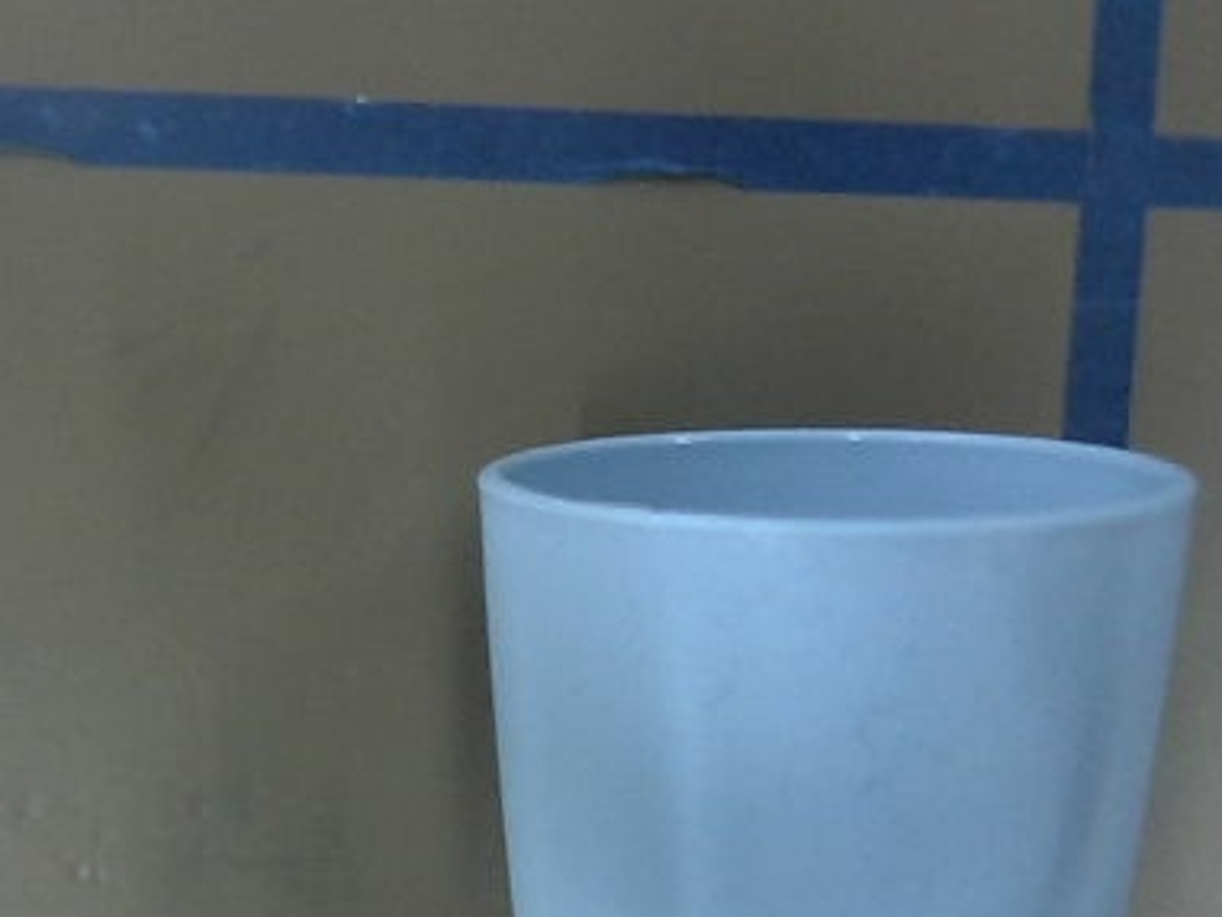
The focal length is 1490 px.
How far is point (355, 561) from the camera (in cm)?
20.8
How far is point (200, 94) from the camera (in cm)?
19.8
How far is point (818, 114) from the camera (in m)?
0.205
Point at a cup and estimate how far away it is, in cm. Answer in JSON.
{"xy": [831, 677], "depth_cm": 13.9}
